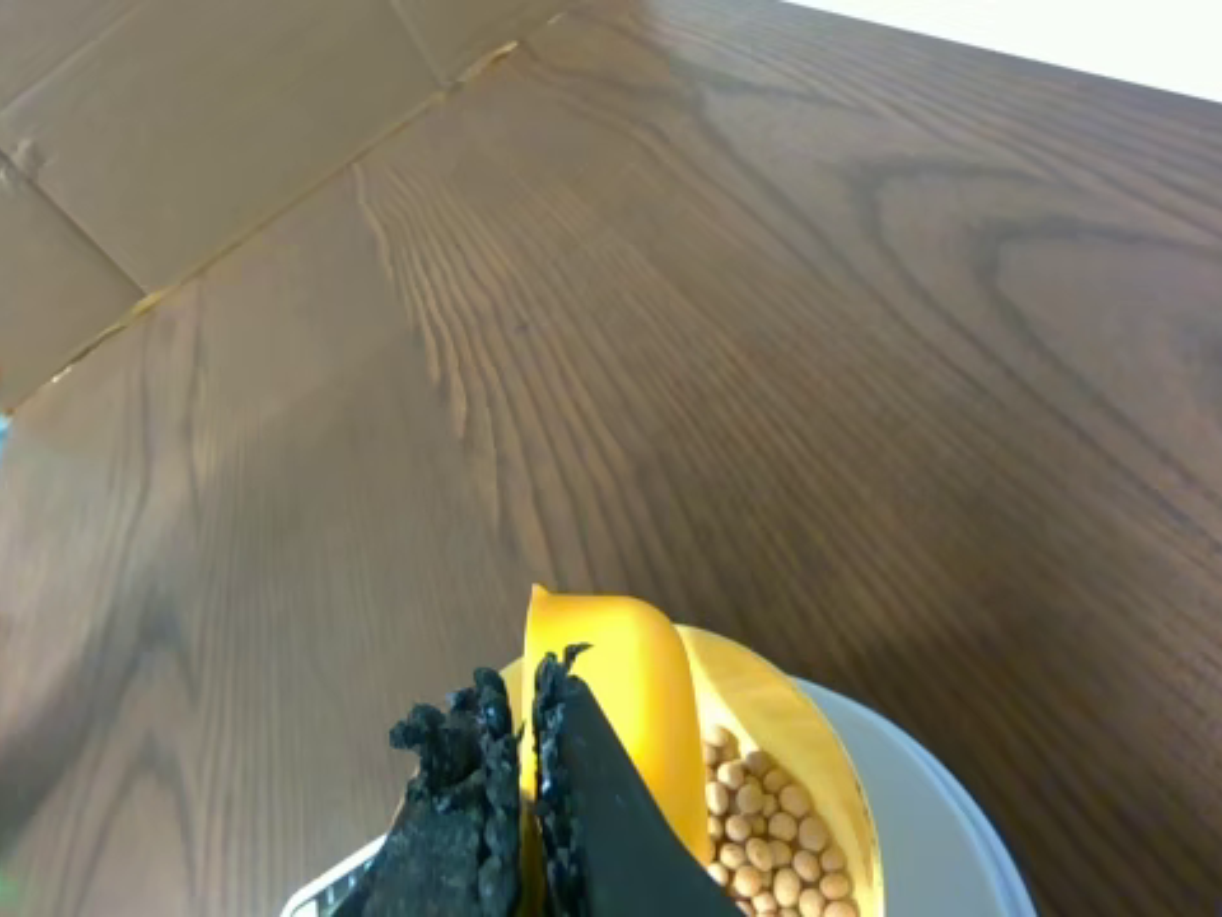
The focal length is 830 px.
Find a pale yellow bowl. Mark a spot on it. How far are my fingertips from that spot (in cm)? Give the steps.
Where the fingertips would meet: pixel (496, 757), depth: about 9.5 cm
Pale yellow bowl: pixel (752, 701), depth: about 19.7 cm
Ahead = object depth - fingertip depth = 19.7 - 9.5 = 10.2 cm
Right of the fingertips: about 6.1 cm
Down from the fingertips: about 2.4 cm
Straight-line distance = sqrt(ahead^2 + right^2 + down^2) = sqrt(10.2^2 + 6.1^2 + 2.4^2) = 12.1 cm
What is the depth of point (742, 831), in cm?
20.3
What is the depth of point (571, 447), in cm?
40.1
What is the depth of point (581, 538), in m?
0.360
